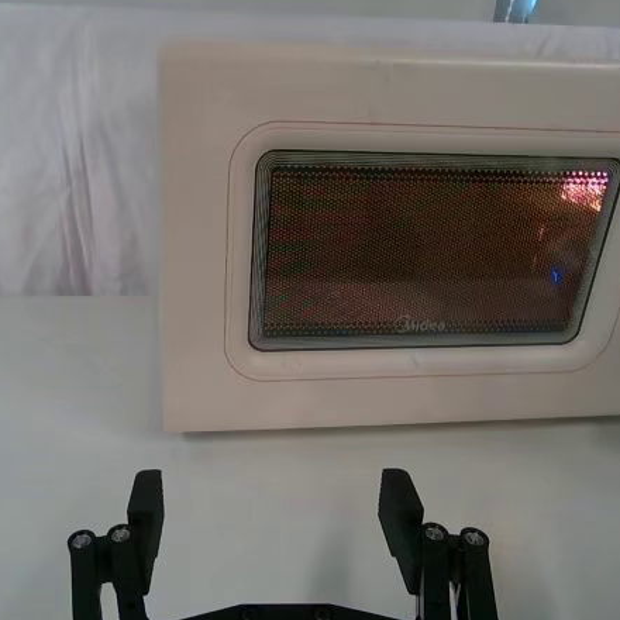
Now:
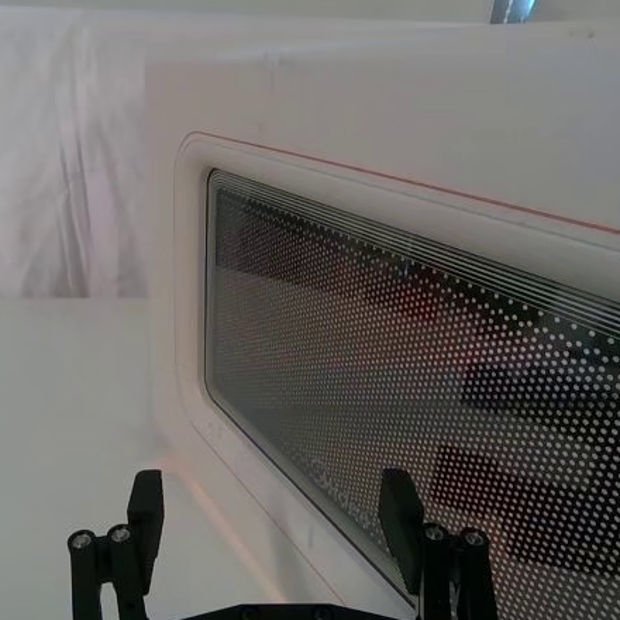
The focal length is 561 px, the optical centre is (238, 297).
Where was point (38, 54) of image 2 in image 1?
[41, 52]
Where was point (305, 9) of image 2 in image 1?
[307, 7]
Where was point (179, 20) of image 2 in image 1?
[182, 18]
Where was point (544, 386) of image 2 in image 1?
moved
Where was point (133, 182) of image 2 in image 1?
[135, 180]
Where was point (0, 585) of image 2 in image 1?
[5, 581]
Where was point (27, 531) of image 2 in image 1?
[31, 528]
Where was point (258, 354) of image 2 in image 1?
moved
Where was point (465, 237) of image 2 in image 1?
moved
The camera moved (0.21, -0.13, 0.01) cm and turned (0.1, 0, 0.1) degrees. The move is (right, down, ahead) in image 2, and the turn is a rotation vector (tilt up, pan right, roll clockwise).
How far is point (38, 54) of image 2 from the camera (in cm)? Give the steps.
In image 1: (41, 52)
Lens distortion: small
Corrected for the turn = (41, 52) rotated by (-0.1, 0, -0.1) degrees = (41, 54)
Shift in x = 41 − 38 = 3 px, too small to triangulate
Depth ≈ 59.4 cm
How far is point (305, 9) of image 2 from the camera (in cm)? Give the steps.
In image 1: (307, 7)
Lens distortion: small
Corrected for the turn = (307, 7) rotated by (-0.1, 0, -0.1) degrees = (306, 8)
Shift in x = 306 − 305 = 1 px, too small to triangulate
Depth ≈ 83.7 cm
